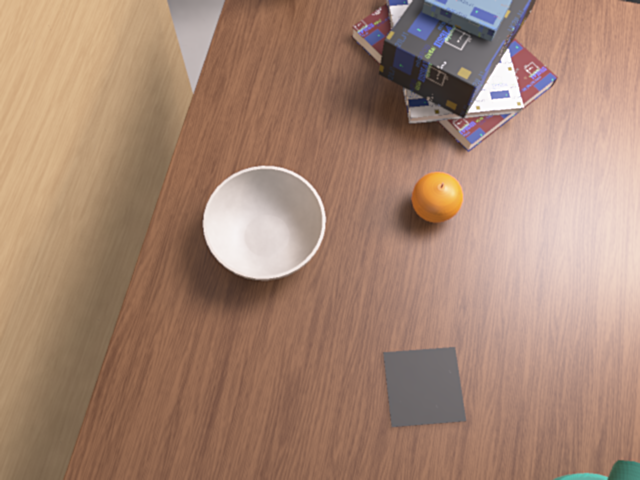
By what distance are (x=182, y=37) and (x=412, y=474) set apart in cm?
161.1

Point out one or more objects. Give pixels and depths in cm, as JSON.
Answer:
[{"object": "bowl", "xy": [264, 223], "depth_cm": 82.5}]

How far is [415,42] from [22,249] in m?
0.554

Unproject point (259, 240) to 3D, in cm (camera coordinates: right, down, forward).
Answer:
(-7.2, 0.1, 81.7)

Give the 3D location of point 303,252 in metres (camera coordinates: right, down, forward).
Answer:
(-0.019, 0.015, 0.799)

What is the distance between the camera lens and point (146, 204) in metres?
1.318

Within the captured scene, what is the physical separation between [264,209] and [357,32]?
277 millimetres

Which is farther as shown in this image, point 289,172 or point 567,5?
point 567,5

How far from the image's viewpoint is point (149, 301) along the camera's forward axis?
792mm

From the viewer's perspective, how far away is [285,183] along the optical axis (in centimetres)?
81.6

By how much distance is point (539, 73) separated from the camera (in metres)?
0.888

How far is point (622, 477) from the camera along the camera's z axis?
0.577 metres

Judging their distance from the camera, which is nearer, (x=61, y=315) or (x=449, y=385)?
(x=449, y=385)

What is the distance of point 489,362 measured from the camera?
77.3cm

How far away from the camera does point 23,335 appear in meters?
0.927

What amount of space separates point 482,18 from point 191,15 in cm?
142.9

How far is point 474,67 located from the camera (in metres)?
0.791

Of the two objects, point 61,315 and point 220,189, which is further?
point 61,315
